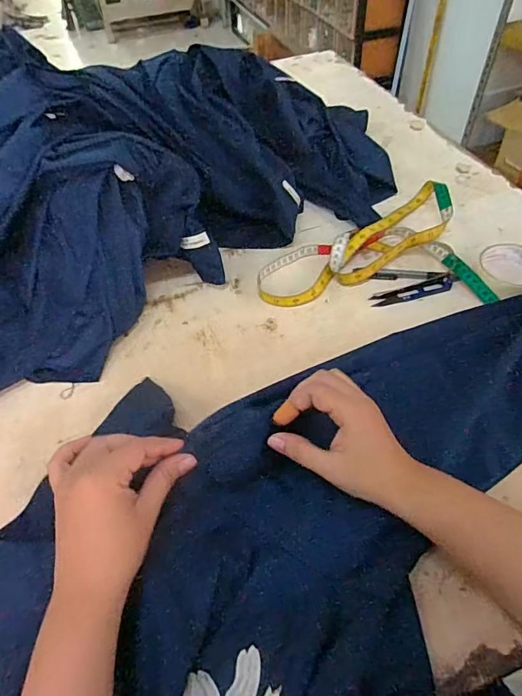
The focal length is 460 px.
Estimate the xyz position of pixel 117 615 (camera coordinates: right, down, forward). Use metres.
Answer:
(-0.091, 0.170, 0.289)

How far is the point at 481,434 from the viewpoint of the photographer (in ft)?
1.45

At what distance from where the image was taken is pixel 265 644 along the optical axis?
31.8cm

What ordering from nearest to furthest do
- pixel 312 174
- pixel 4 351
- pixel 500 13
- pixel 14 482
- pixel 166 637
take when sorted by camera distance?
pixel 166 637
pixel 14 482
pixel 4 351
pixel 312 174
pixel 500 13

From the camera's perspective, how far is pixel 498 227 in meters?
0.66

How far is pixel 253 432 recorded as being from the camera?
0.38 m

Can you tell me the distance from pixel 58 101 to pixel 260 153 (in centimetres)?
28.8

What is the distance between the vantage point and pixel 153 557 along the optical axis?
34.3 centimetres

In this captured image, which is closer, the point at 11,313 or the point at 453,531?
the point at 453,531

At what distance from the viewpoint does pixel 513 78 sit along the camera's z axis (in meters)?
1.56

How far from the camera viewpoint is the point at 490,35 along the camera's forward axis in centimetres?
152.6

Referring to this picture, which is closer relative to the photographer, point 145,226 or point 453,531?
point 453,531

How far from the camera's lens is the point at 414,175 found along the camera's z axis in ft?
2.40

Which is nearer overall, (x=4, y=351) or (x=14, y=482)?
(x=14, y=482)

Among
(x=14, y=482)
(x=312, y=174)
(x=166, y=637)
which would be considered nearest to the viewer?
(x=166, y=637)

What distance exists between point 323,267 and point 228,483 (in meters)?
0.34

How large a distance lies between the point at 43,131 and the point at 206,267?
272 mm

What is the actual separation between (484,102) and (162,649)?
194.7 cm

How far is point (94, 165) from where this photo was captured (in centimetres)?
54.2

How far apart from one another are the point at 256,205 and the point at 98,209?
0.695 feet

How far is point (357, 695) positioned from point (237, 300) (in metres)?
0.42

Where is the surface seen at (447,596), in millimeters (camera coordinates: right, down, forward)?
(148, 197, 361)

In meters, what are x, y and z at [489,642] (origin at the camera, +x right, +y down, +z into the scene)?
(0.172, 0.222, 0.342)
